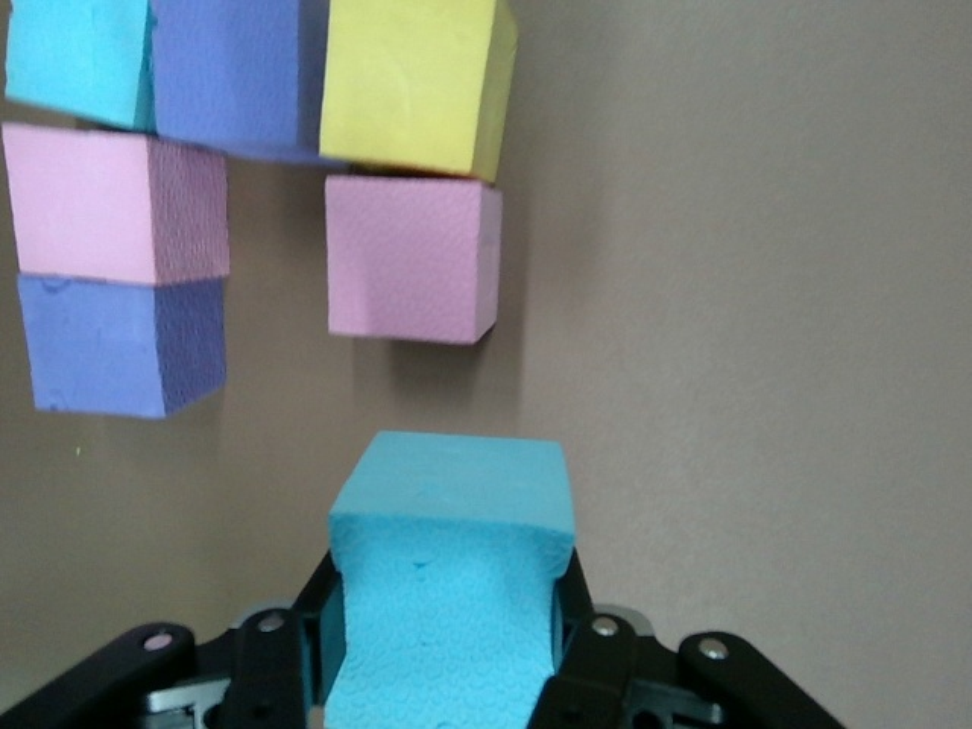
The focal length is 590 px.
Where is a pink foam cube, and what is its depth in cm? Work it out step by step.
Position in the image: (413, 243)
Opposite edges: (410, 338), (414, 179)
Span in the image = √((414 - 410)² + (338 - 179)²) = 159 px
True span ≈ 5.9 cm
Distance from the camera = focal length × true span / span in the image = 590 × 5.9 / 159 = 21.9 cm
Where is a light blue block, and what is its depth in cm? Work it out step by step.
Position in the image: (453, 524)
Opposite edges: (344, 580), (553, 585)
Span in the image = √((553 - 344)² + (585 - 580)²) = 209 px
True span ≈ 4.8 cm
Distance from the camera = focal length × true span / span in the image = 590 × 4.8 / 209 = 13.6 cm
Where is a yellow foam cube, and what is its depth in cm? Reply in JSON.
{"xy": [419, 69], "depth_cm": 20.7}
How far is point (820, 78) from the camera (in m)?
0.24
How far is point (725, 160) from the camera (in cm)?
25.1
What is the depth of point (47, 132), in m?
0.23
